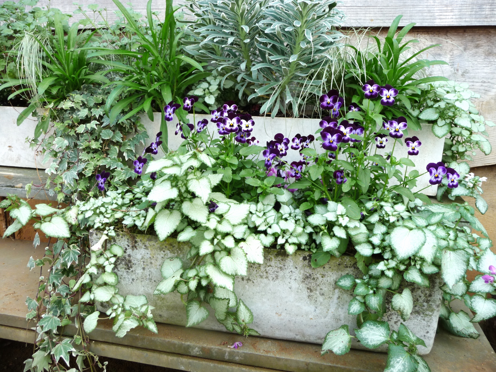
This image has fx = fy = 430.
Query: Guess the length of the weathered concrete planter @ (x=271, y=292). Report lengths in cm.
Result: Estimated 56.5 cm.
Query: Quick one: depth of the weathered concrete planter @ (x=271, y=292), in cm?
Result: It's 69.0 cm away.
